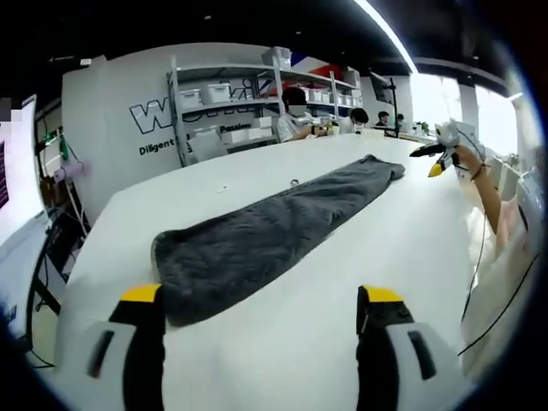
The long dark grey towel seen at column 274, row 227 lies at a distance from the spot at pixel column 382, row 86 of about 7.4 feet.
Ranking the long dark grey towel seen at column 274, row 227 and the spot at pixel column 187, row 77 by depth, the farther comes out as the spot at pixel column 187, row 77.
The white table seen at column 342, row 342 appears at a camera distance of 0.4 feet.
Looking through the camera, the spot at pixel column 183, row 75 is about 5.9 feet away.
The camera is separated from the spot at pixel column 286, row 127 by 5.8 feet.
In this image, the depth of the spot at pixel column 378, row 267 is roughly 0.6 feet.
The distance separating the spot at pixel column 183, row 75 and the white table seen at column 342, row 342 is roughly 9.4 feet.
